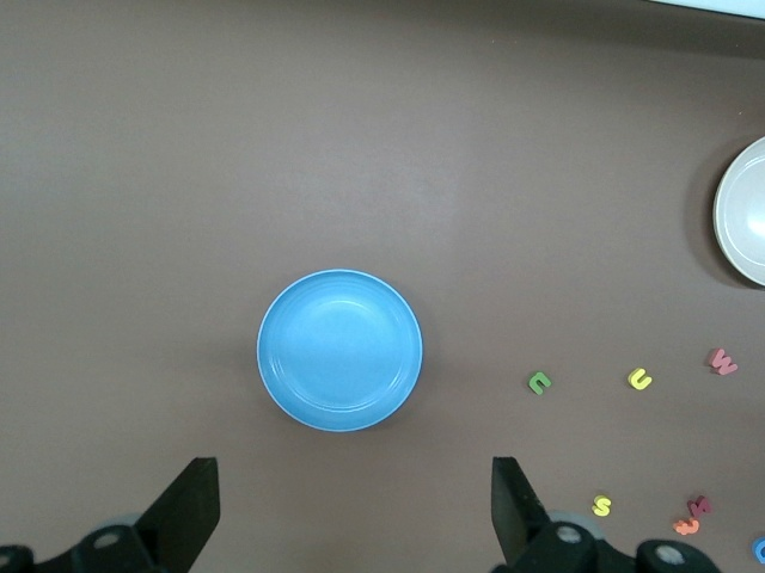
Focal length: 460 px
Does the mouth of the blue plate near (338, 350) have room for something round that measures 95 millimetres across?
Yes

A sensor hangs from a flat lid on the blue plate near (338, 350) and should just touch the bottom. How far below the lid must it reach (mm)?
15

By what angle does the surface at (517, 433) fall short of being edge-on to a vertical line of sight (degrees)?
90

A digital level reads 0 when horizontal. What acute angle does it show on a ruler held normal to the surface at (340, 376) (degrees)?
88

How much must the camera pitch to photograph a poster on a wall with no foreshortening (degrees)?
86

